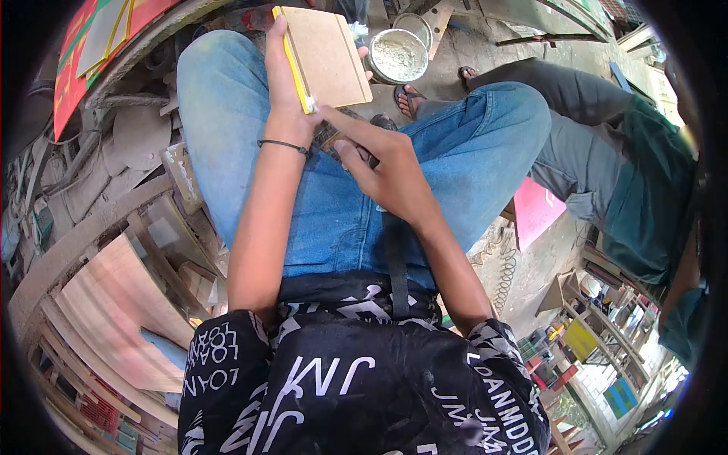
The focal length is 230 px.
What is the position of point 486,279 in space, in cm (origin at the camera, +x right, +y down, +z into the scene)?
(85.5, 31.0, 137.8)

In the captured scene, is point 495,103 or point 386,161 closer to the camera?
point 386,161

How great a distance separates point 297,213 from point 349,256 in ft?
0.304

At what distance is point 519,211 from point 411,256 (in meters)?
0.424

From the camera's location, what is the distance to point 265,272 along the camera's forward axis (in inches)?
9.77

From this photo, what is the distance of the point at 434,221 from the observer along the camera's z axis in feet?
0.793

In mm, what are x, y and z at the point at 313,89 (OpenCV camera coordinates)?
(-45, -142, 196)

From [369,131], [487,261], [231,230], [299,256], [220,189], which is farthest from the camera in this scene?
[487,261]

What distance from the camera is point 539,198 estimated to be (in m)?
0.512

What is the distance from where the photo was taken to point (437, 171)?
0.952 ft

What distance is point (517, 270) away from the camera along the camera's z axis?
4.687 ft

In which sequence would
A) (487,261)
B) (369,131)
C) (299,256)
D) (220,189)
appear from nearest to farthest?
(369,131), (220,189), (299,256), (487,261)

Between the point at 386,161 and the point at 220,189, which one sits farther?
the point at 220,189

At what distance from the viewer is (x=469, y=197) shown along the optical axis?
0.281m

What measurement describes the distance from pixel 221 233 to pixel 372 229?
0.202 meters

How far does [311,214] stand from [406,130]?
0.964ft

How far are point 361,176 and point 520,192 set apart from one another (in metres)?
0.501

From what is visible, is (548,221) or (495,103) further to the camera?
(548,221)

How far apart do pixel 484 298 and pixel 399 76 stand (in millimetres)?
483

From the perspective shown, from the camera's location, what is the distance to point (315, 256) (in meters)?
0.312

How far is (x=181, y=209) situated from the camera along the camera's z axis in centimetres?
51.3

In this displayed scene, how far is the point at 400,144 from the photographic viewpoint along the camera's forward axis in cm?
19.6

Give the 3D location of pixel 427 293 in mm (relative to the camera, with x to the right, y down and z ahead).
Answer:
(105, 91, 339)
